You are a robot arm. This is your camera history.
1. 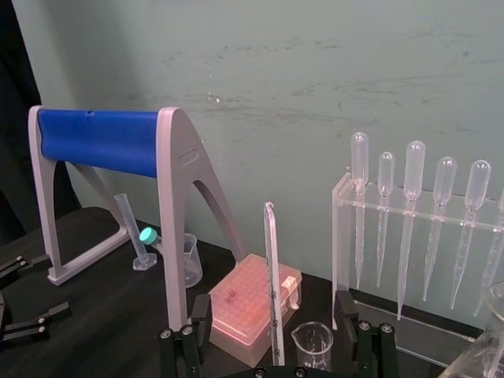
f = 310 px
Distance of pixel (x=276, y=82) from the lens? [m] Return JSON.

{"result_m": 0.641}

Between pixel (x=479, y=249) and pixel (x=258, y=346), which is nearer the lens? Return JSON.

{"result": "pixel (x=258, y=346)"}

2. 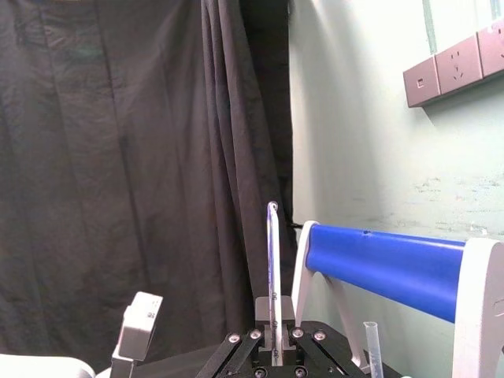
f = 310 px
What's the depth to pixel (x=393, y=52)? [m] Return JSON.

{"result_m": 0.788}

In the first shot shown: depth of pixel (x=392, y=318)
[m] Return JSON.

{"result_m": 0.370}

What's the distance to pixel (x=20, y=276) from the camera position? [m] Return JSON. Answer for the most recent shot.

{"result_m": 1.069}

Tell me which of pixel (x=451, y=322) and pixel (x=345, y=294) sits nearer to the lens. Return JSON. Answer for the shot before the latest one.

{"result": "pixel (x=345, y=294)"}

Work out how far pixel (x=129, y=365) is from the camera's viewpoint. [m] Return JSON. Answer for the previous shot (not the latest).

{"result_m": 0.368}

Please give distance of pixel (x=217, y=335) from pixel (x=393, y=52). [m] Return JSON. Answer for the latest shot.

{"result_m": 1.038}

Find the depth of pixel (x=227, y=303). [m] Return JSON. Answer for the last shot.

{"result_m": 0.986}

